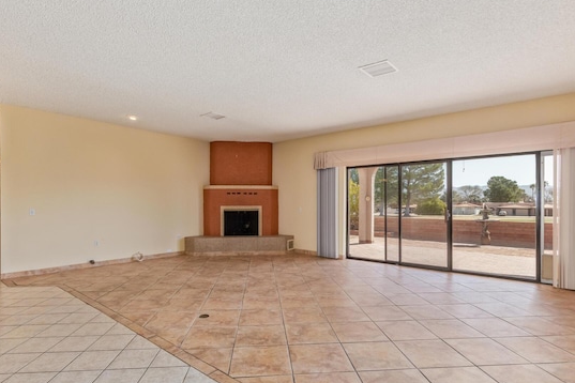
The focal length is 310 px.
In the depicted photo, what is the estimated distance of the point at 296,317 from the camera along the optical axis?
3357mm

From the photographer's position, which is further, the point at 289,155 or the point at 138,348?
the point at 289,155

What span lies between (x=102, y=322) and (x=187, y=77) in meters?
3.01

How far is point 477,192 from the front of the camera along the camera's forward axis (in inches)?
214

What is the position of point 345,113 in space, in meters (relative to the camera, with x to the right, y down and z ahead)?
(1.02, -1.37, 5.51)

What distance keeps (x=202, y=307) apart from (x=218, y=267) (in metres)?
2.27

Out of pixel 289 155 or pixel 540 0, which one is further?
pixel 289 155

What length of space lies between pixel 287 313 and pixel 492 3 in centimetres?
344

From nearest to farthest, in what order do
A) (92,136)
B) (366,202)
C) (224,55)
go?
(224,55)
(92,136)
(366,202)

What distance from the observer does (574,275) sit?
14.2 ft

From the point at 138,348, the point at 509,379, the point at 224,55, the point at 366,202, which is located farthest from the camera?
the point at 366,202

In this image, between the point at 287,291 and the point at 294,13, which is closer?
the point at 294,13

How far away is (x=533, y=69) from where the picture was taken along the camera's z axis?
12.0 ft

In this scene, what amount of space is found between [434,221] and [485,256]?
1455mm

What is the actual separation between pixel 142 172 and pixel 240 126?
7.93 feet

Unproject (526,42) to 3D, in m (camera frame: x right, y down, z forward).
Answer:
(2.32, -1.45, 3.07)

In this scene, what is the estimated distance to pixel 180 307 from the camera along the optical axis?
3.67m

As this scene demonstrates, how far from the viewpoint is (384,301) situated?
390 cm

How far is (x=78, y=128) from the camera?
19.1 ft

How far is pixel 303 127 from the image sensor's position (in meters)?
6.49

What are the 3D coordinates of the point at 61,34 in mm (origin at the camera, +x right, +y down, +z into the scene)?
(-2121, -1466, 2920)

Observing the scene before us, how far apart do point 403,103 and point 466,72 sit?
1179mm

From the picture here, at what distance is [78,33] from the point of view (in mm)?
2904
